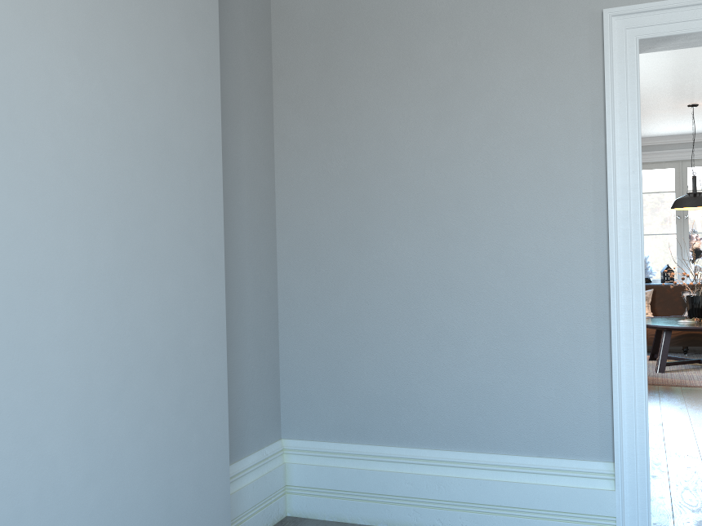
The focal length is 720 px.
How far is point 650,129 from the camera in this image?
882cm

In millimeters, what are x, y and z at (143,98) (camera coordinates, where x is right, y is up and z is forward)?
(-617, 490, 2164)

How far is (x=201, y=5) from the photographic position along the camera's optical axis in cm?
246

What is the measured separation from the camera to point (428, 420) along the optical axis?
3.24 meters

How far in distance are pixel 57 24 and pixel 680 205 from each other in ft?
22.5

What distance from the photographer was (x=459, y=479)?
3.14 m

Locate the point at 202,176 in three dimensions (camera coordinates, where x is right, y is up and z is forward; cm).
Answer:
(-50, 29, 244)

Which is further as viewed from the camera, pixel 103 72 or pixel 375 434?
pixel 375 434

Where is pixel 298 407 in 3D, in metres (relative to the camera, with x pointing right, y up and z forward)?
(-0.25, -0.69, 3.48)

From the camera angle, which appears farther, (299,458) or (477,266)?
(299,458)

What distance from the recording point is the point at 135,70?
2133 mm

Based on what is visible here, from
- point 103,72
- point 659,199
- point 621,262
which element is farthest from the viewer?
point 659,199

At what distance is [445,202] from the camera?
319 cm

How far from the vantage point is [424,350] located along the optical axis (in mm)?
3239

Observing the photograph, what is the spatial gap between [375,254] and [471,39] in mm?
1042

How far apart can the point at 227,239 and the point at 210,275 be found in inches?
25.4

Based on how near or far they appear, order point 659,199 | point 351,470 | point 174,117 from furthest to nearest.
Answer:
point 659,199
point 351,470
point 174,117

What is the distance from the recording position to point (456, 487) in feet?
10.3

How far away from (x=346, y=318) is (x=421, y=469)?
0.76 m

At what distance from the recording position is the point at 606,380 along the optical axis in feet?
9.66

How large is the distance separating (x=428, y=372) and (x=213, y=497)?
3.80 ft

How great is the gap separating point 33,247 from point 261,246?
5.40 feet

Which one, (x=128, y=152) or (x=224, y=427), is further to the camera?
(x=224, y=427)
